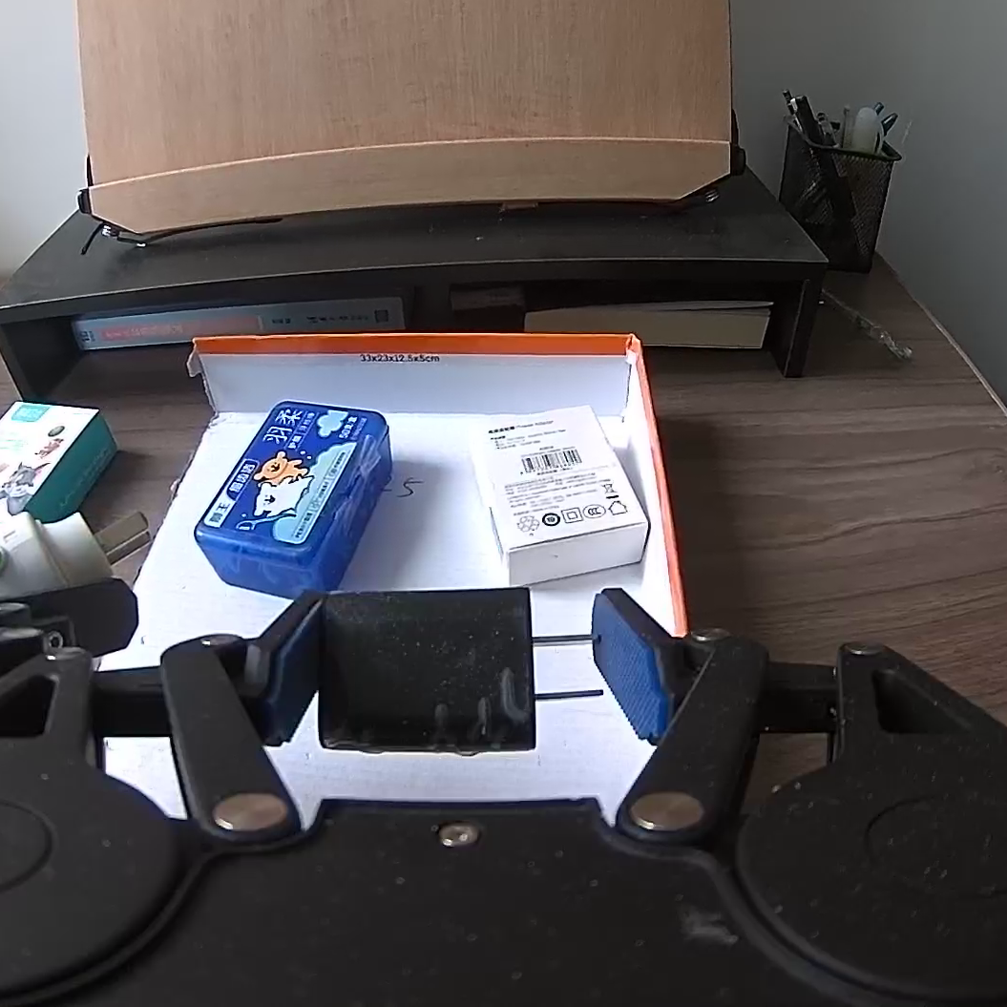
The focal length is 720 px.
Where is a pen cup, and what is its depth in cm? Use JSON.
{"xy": [844, 220], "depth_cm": 44.9}
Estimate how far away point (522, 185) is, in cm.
36.9
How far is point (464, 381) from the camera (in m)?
0.351
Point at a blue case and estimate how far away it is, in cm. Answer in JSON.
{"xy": [287, 522], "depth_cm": 27.4}
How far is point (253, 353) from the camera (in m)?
0.354
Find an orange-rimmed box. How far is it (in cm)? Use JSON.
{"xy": [435, 388], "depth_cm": 35.5}
